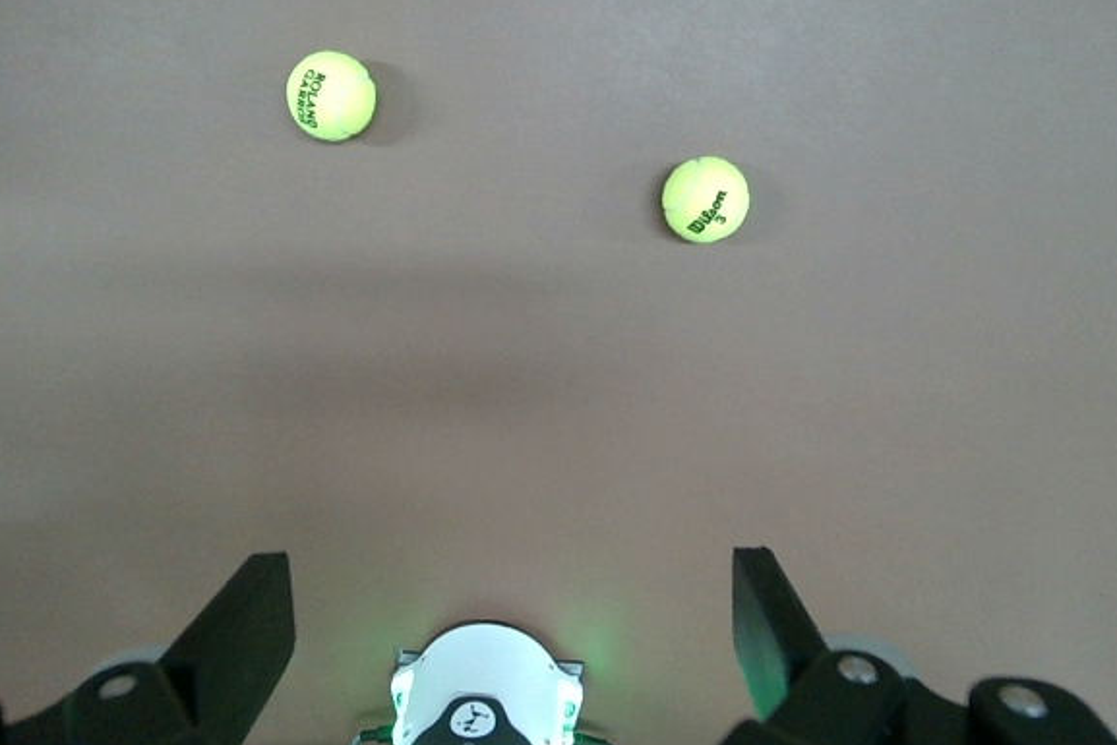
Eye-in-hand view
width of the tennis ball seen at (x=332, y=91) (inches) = 2.6
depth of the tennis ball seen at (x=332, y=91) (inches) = 22.3
